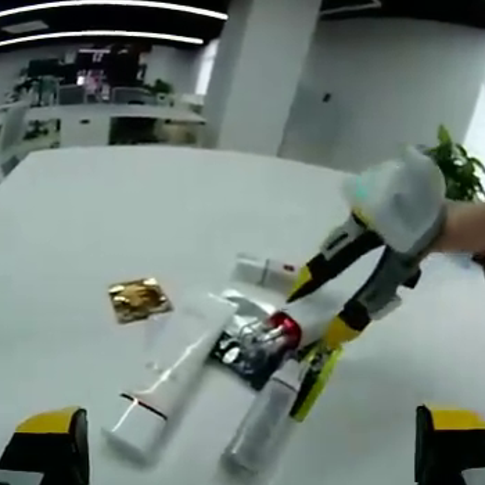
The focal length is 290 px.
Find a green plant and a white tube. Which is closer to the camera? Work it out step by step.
Green plant: at (459, 166), depth ≈ 77.2 cm
White tube: at (182, 347), depth ≈ 24.6 cm
Comparison: 24.6 < 77.2
Closer to the camera: white tube
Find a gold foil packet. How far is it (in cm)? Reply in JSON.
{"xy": [139, 298], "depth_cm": 32.1}
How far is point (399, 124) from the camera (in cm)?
211.5
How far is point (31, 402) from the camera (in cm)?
18.6
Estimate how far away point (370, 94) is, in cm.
226.2
